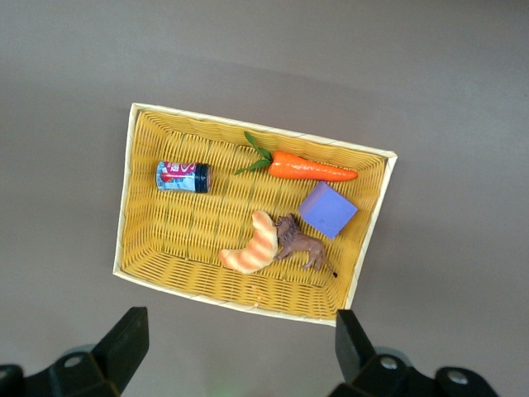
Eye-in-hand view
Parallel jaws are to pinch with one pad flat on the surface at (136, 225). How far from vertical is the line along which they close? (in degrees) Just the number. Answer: 69
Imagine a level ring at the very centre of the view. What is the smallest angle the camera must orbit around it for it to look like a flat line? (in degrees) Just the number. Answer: 78
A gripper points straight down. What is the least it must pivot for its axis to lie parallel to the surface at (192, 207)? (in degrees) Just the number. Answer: 87
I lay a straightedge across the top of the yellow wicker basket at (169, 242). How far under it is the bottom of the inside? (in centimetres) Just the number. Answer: 6
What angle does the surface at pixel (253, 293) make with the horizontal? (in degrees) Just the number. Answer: 63
